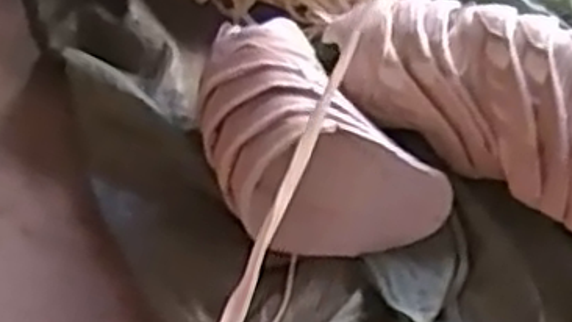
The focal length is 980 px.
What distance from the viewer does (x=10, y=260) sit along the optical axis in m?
0.996

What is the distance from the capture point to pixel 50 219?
1.020 metres

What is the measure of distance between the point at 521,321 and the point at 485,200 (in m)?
0.134

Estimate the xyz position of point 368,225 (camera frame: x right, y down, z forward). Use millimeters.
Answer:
(82, 65, 982)

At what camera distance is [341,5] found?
3.699 feet

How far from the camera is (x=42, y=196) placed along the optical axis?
3.397ft

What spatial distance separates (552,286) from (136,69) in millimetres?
506

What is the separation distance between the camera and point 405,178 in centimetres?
96.3

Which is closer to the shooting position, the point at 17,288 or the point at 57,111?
the point at 17,288

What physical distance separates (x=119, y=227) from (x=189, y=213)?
7.2 centimetres

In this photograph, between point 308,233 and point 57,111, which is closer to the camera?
point 308,233

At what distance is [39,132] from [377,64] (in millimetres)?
371

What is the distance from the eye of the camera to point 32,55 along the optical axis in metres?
1.122

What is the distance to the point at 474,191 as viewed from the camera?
1019 mm

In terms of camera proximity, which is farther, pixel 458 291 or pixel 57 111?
pixel 57 111

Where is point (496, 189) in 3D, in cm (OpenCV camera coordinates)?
(22.1, 3.0, 102.0)

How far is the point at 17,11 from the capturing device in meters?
1.141

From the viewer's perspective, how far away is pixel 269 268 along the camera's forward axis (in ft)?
3.257

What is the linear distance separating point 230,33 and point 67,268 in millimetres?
285

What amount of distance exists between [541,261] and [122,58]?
50.4 centimetres

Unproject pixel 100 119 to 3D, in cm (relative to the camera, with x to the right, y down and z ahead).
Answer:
(-19.5, -4.4, 105.9)
